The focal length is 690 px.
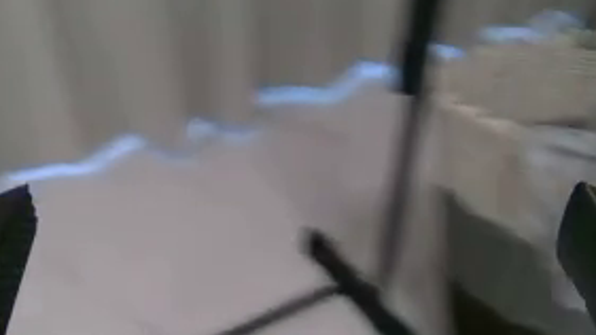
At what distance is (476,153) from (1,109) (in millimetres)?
879

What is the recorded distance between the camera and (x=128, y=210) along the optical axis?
1.309 metres

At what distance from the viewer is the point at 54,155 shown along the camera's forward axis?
1373 mm

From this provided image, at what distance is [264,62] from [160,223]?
0.408 m

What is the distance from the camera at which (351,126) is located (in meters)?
1.541

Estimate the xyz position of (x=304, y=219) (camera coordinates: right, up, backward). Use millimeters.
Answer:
(11, -99, -1301)

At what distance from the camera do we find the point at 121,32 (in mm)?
1303

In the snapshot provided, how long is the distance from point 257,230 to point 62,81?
462mm

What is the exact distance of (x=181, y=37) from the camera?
1310 mm

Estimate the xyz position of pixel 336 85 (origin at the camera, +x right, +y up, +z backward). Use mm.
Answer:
(85, 186, -1623)

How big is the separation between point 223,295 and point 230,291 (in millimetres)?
13

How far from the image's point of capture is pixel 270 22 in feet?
4.663

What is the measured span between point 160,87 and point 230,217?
0.300m

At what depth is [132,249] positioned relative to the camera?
1.230 m

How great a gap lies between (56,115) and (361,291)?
680mm

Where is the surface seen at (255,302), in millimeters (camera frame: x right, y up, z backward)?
(-71, -226, -1137)

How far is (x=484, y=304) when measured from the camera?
3.127 ft

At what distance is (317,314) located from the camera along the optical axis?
1117 mm
